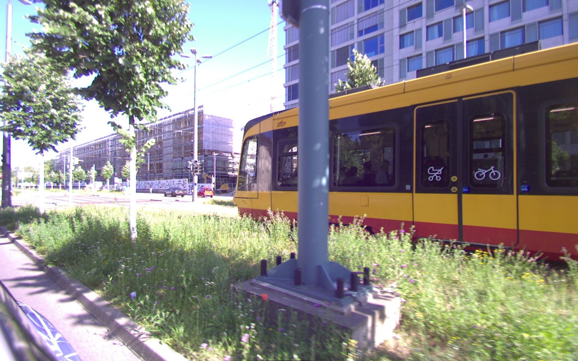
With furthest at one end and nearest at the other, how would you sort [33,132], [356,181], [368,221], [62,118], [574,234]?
[33,132], [62,118], [356,181], [368,221], [574,234]

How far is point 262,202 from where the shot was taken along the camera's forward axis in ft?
26.8

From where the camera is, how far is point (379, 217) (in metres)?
5.95

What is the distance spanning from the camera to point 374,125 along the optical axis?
20.0 ft

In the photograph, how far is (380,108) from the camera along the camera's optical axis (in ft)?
19.7

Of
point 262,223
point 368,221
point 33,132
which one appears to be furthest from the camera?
point 33,132

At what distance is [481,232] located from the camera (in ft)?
15.6

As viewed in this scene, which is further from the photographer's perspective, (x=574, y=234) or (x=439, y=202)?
(x=439, y=202)

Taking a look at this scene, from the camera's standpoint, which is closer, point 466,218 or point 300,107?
point 300,107

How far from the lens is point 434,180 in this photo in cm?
527

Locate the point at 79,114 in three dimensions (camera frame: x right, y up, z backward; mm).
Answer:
(-9480, 2922, -13861)

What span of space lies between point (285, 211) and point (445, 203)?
3.69 metres

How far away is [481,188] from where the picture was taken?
4.77m

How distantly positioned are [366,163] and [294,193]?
6.65 feet

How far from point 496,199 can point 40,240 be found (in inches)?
344

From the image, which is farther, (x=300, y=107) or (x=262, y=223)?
(x=262, y=223)

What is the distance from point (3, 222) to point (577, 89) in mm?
15497

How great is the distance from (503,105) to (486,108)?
0.23 meters

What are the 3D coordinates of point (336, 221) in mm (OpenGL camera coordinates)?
(1145, -908, -6611)

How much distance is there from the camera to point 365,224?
20.1 feet

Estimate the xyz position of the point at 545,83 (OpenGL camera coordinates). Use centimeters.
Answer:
(382, 137, -440)

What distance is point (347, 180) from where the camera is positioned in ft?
21.4

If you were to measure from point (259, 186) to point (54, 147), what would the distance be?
11.2m
